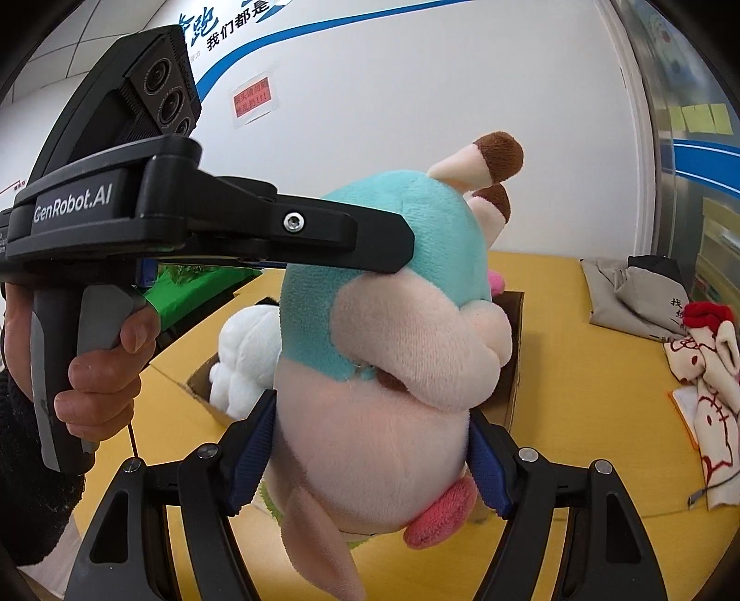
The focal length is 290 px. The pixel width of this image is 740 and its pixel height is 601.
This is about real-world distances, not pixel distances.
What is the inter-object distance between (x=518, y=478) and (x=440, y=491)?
3.0 cm

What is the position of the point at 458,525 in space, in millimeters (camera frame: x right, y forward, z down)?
(33, 77, 73)

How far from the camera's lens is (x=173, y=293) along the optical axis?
1.130 m

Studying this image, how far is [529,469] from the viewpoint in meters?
0.063

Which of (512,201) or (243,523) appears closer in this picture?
(243,523)

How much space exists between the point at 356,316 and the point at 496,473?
63 mm

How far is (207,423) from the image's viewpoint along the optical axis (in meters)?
0.403

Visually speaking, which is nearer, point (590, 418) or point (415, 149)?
point (590, 418)

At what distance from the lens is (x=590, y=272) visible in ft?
1.806

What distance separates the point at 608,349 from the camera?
0.364 m

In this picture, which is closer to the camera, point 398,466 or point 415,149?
point 398,466

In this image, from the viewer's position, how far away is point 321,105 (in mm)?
794

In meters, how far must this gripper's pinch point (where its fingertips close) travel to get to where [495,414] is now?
0.270

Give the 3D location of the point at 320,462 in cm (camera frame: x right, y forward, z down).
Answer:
(-1.4, 8.1, 4.5)

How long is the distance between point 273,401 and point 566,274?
783 mm

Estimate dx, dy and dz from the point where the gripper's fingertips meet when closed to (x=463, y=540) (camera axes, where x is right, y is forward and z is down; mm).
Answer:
(96, 78, 183)

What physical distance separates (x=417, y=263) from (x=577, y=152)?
86.9cm

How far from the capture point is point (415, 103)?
2.222ft

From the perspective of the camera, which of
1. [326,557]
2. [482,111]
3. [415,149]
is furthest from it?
[415,149]

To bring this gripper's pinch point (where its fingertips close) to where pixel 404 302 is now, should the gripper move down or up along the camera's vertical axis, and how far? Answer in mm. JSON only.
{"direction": "up", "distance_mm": 41}

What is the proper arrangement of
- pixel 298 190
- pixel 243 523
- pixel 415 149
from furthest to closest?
pixel 298 190, pixel 415 149, pixel 243 523

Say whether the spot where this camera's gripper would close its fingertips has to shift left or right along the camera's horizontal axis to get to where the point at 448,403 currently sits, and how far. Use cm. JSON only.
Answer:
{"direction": "right", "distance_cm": 2.4}

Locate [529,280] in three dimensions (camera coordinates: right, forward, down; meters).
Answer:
(0.410, 0.625, -0.097)

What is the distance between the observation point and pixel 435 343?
7.8 centimetres

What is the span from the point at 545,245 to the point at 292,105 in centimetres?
102.8

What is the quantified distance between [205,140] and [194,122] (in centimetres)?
146.0

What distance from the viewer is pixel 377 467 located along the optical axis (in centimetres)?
7.6
